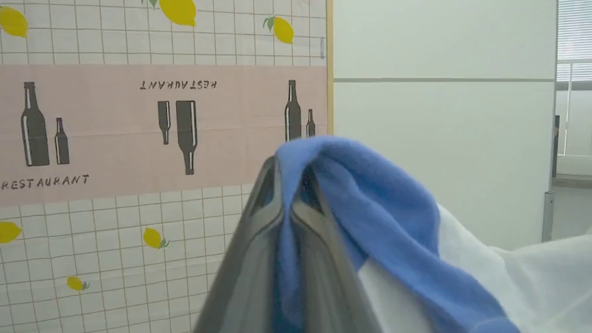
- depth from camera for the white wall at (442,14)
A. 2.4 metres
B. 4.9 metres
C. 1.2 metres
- C. 1.2 metres
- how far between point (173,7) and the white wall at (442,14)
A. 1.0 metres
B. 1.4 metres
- A. 1.0 metres
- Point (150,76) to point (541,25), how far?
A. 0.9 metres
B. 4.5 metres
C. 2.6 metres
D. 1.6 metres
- D. 1.6 metres
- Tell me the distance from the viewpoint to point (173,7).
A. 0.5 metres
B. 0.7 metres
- B. 0.7 metres
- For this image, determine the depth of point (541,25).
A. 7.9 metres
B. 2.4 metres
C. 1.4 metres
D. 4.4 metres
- C. 1.4 metres
